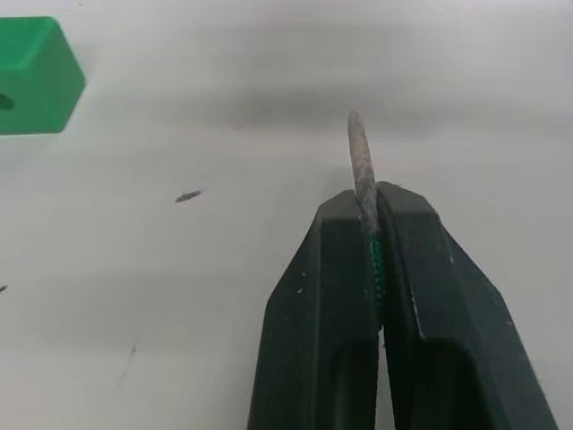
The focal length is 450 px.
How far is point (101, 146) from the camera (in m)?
0.149
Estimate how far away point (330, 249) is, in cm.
7.2
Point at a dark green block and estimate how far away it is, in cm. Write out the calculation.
Location: (19, 75)
Endpoints: (25, 17), (25, 134)
Size in the image = 134 - 17 = 117 px
Real size ≈ 3.9 cm
Distance from the camera = focal length * real size / size in the image = 450 * 3.9 / 117 = 15.0 cm
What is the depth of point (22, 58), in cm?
13.7
